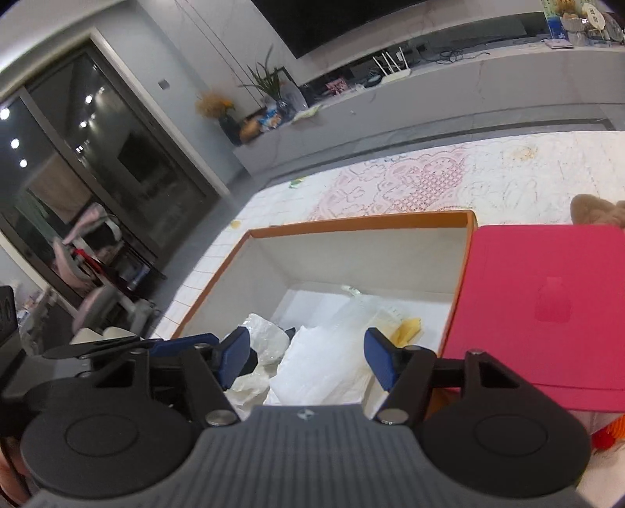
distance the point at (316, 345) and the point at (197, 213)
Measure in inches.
Around 96.2 in.
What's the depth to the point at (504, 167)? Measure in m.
0.356 m, roughly.
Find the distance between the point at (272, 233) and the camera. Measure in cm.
Depth: 36.7 cm.
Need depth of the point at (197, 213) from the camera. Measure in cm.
Somewhere near 245.8 cm.
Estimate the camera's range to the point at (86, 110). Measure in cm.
The point at (86, 110) sits about 165.8 cm away.
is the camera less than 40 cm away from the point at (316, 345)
yes
